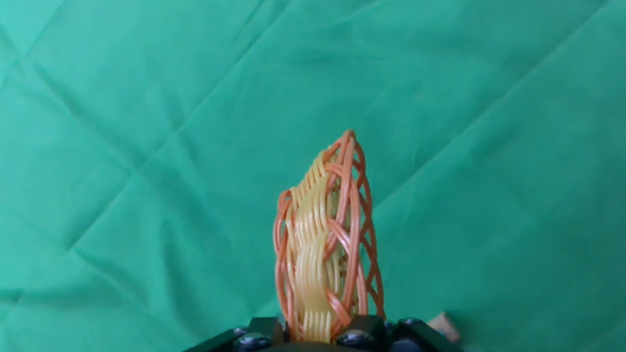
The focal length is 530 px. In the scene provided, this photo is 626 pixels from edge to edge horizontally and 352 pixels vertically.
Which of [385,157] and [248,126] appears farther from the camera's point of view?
[248,126]

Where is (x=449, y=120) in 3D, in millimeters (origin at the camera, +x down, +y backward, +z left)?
(-44, -423, -108)

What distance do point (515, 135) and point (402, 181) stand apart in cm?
9.3

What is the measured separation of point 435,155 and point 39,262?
1.422 feet

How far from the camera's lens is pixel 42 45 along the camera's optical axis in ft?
1.800

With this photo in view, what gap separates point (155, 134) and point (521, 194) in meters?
0.332

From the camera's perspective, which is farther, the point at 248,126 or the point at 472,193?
the point at 248,126

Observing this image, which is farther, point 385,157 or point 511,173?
point 385,157

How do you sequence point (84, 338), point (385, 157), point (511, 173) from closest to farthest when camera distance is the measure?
point (511, 173) < point (385, 157) < point (84, 338)

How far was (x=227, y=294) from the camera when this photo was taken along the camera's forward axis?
1.662 feet

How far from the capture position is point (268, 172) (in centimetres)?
48.0

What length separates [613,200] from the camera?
1.281 feet

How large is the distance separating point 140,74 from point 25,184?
0.614 feet

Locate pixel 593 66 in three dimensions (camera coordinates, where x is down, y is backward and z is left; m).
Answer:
(-0.078, -0.386, -0.201)

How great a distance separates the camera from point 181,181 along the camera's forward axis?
510 millimetres

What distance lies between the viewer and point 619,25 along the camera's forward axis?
1.237 ft

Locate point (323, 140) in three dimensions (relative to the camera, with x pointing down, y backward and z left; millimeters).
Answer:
(-31, -459, -9)

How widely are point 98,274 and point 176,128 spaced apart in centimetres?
17.8

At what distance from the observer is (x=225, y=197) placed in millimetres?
497

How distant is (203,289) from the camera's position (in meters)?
0.515

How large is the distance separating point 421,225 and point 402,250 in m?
0.027

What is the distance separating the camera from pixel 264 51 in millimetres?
469

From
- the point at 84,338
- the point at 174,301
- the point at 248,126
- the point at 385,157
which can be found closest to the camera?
the point at 385,157
